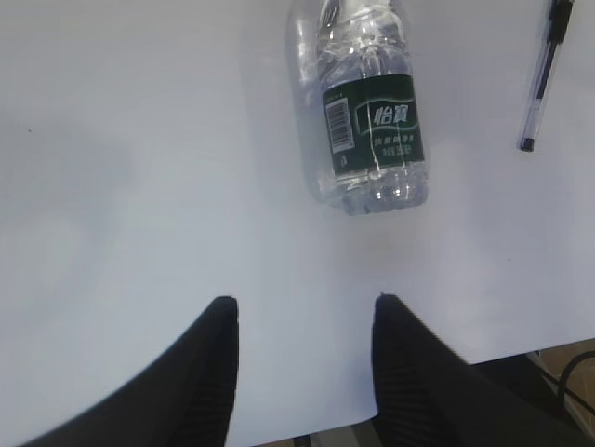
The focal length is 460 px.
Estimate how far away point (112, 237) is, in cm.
31.9
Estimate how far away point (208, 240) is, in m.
0.325
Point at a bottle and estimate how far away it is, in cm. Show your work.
Position in the image: (364, 67)
Opposite edges: (325, 109), (414, 99)
Span in pixels = √((414 - 325)² + (109 - 99)²) = 90 px
True span ≈ 5.6 cm
Distance = focal length × true span / span in pixels = 460 × 5.6 / 90 = 28.6 cm
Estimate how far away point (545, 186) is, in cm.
34.6
